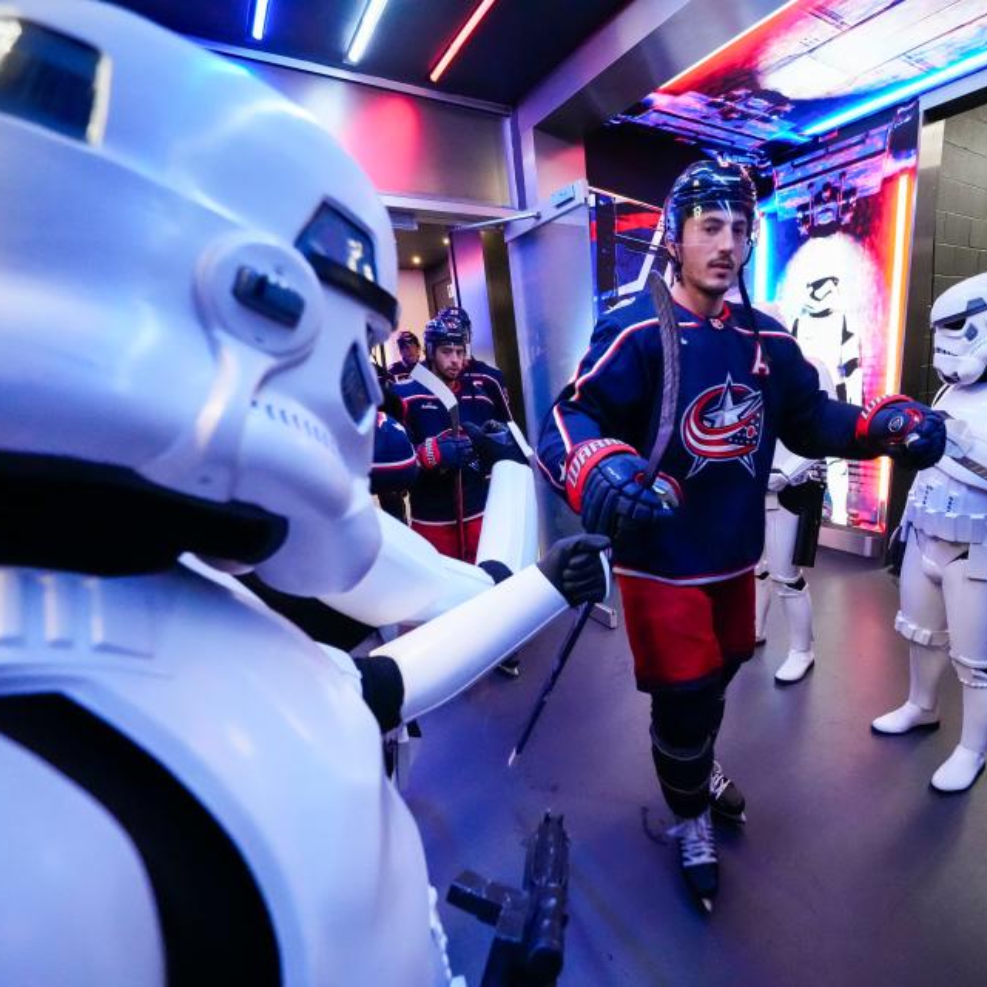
From the lens, the hockey glove @ [902, 431] is about 1.66 m away.
The span of the hockey skate @ [697, 858] from edge to edge is 0.10 m.
In reality, the hockey glove @ [902, 431] is 0.16 m wide.
Of the stormtrooper boot @ [972, 731] and the hockey skate @ [697, 858], the camera is closer to the hockey skate.
